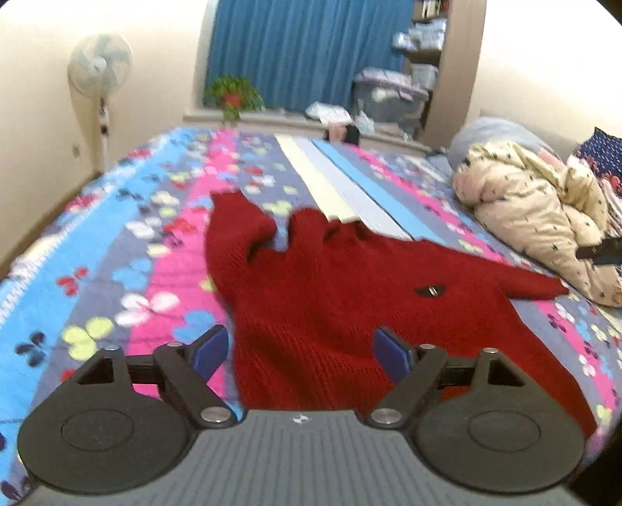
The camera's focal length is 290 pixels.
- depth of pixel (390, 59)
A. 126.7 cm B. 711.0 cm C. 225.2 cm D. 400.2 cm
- C
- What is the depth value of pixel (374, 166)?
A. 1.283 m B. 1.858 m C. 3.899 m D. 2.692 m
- A
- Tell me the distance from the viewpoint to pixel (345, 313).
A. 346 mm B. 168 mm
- A
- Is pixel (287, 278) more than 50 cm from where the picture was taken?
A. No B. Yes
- A
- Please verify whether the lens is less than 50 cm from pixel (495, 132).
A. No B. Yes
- A
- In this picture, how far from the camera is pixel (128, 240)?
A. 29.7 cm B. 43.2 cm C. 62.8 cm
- B
